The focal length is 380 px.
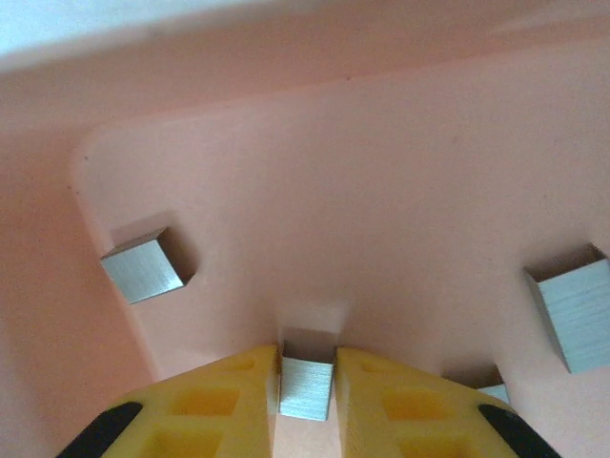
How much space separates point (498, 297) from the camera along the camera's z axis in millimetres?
79

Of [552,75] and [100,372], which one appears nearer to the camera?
[552,75]

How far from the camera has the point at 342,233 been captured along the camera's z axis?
3.07 inches

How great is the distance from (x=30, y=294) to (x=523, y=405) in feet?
0.368

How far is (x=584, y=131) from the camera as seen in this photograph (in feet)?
0.209

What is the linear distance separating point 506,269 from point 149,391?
73 millimetres

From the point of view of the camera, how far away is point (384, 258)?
0.079 m

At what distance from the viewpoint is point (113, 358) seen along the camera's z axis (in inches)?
3.48

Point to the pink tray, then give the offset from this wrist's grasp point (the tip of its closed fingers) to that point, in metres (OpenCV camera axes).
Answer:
(382, 191), offset (0.014, -0.041, -0.021)

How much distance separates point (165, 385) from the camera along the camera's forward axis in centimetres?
7.0

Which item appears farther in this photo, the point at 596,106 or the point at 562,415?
the point at 562,415

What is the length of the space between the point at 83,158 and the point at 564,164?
9.3 centimetres

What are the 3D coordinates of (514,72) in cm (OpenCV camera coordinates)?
(3.5, -2.6, 6.2)

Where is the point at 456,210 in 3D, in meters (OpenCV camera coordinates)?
(0.030, -0.004, 0.073)

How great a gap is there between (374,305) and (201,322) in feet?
0.139

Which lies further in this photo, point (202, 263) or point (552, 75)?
point (202, 263)

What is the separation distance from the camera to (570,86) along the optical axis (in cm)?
6.1

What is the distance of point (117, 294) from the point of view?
8.9cm
